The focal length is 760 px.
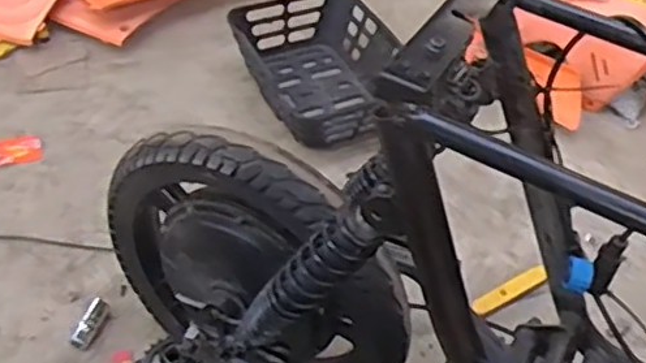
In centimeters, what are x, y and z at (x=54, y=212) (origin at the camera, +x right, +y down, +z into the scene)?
(-41.1, 4.7, 117.0)

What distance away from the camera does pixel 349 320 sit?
33.27 inches

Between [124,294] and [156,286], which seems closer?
[156,286]

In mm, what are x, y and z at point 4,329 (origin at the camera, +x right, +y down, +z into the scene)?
(-430, 199, 1043)

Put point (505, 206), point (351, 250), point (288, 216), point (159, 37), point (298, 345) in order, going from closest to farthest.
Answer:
1. point (351, 250)
2. point (288, 216)
3. point (298, 345)
4. point (505, 206)
5. point (159, 37)

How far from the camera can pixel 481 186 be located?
1311mm

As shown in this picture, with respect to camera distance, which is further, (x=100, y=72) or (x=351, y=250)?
(x=100, y=72)

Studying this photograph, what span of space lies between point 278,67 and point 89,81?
1.143 feet

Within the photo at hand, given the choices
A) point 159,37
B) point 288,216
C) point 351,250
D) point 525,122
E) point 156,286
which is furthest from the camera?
point 159,37

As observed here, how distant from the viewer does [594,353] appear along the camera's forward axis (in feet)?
2.498

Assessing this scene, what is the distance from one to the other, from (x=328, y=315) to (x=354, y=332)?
0.038m

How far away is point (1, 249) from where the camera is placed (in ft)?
3.683

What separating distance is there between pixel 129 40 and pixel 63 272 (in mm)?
509

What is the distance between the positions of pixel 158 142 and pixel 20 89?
25.25 inches

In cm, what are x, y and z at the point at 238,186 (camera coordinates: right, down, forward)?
(-8.5, 0.5, 76.9)

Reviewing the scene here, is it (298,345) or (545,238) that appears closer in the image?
(545,238)

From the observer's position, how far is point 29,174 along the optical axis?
3.988 ft

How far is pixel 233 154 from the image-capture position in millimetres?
752

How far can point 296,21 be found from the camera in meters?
1.448

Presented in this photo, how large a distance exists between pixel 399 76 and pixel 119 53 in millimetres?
1040

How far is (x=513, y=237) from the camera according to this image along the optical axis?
125.7 cm

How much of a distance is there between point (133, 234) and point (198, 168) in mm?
206

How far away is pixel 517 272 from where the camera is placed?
1.202 metres
